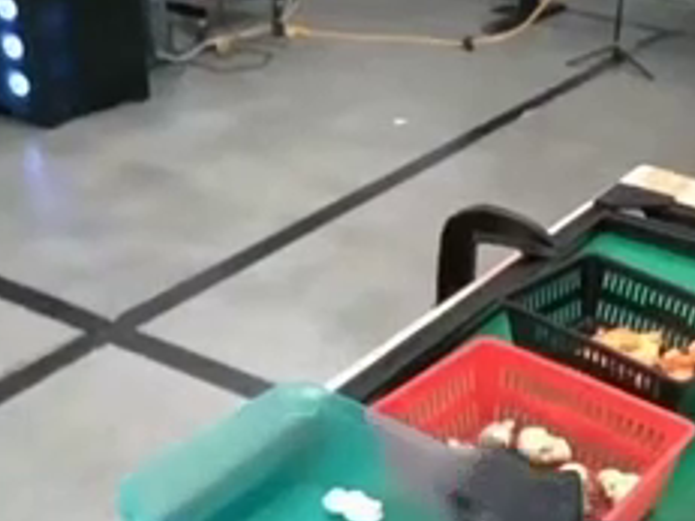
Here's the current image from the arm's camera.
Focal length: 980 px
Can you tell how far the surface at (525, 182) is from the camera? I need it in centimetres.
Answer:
305.9 centimetres
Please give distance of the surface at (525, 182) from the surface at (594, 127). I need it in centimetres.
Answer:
63.4 centimetres
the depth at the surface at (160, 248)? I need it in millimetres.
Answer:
2647 millimetres
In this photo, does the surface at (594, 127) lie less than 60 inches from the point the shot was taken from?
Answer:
nope
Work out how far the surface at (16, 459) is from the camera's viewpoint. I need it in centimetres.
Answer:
187.8 centimetres
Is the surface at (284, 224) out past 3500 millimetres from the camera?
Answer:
nope
